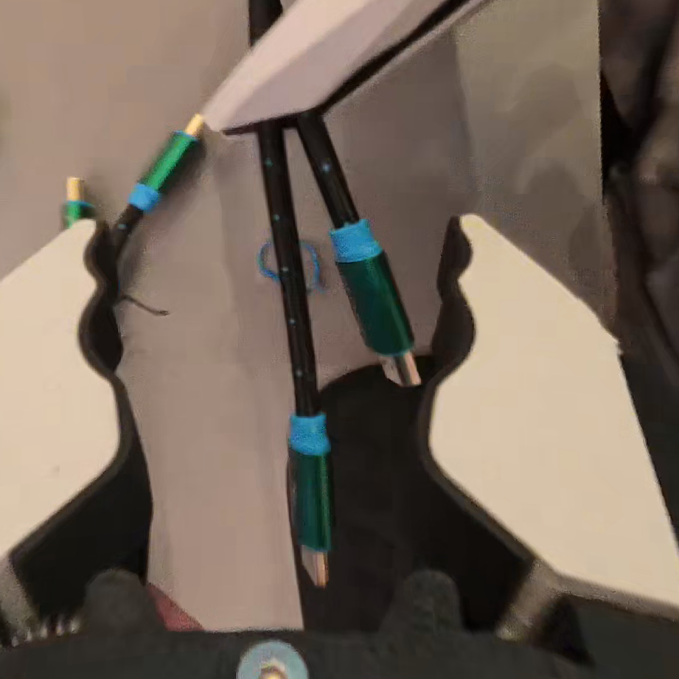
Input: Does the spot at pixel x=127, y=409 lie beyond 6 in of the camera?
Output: no
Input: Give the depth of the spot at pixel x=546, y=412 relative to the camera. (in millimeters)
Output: 83 mm
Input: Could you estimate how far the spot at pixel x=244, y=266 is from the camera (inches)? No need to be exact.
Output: 10 in
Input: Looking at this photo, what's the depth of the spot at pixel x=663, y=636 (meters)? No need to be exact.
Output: 0.06 m
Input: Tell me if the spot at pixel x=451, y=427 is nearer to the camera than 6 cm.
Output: no
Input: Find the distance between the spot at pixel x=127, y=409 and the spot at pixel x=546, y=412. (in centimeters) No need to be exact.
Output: 6 cm
